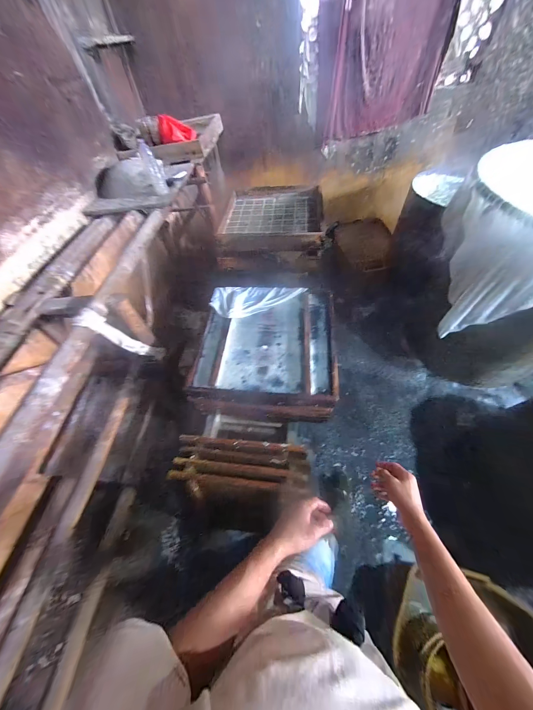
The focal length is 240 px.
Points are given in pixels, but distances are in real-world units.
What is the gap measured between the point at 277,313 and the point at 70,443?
1235 mm

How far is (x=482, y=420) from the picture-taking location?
1.199 m

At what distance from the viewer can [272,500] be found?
2.883ft

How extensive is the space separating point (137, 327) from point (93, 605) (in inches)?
42.50

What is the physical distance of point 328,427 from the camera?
1377mm

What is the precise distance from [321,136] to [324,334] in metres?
1.670

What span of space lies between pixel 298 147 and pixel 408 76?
2.380 feet

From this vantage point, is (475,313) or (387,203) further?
(387,203)

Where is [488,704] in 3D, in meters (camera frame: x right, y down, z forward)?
(0.252, 0.398, 0.276)

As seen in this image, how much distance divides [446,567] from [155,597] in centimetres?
128.9

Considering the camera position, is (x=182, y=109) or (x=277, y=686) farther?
(x=182, y=109)

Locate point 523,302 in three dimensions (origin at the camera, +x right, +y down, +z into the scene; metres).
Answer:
(0.961, -0.195, 0.908)

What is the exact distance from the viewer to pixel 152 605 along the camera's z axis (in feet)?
3.479

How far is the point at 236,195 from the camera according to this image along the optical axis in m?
1.521

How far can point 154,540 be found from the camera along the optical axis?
1.146 metres

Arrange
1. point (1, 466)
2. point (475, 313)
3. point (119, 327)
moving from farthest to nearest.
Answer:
point (475, 313), point (119, 327), point (1, 466)

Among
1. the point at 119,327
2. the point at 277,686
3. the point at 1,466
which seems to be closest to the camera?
the point at 277,686

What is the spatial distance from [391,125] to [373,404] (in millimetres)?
1902

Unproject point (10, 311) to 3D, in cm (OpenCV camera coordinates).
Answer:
(-100.6, -16.9, 95.3)

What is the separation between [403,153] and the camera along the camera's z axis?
1.780m

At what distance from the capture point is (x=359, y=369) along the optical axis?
1626 mm

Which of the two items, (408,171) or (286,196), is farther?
(408,171)

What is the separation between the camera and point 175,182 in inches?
52.71
